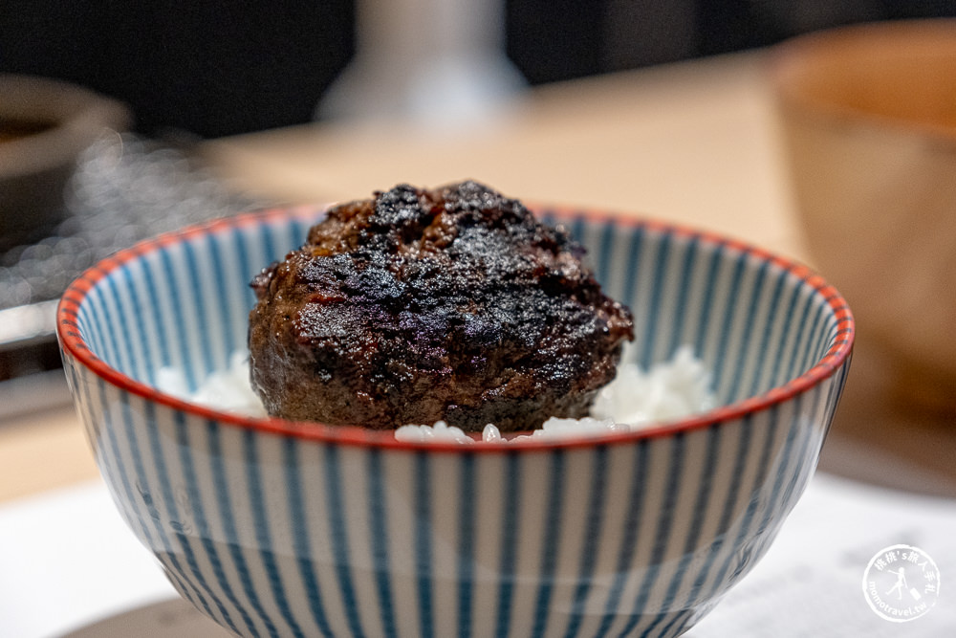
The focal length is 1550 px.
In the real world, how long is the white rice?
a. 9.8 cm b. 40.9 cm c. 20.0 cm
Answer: a. 9.8 cm
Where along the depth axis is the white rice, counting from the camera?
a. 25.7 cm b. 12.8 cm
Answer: a. 25.7 cm
